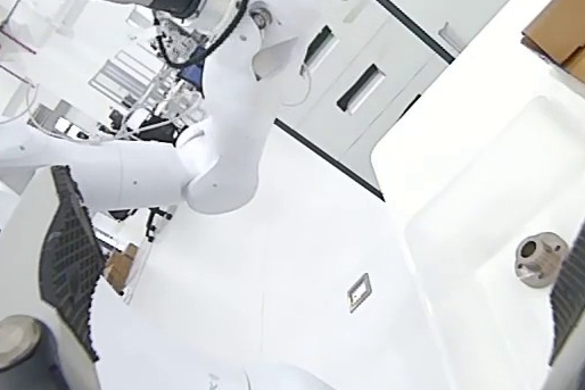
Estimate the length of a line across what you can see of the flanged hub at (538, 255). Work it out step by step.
True size ≈ 5.3 cm
Endpoints: (527, 285), (548, 232)
Apparent size = sqrt((548 - 527)^2 + (285 - 232)^2) = 57 px
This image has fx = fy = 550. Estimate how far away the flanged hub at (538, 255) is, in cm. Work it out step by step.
Distance from the camera = focal length * true size / apparent size = 550 * 5.3 / 57 = 51.1 cm
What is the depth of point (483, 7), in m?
1.168
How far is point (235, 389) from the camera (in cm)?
50.3
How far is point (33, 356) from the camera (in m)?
0.076
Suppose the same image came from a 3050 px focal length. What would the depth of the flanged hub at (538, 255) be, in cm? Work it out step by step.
Distance from the camera = focal length * true size / apparent size = 3050 * 5.3 / 57 = 283.6 cm
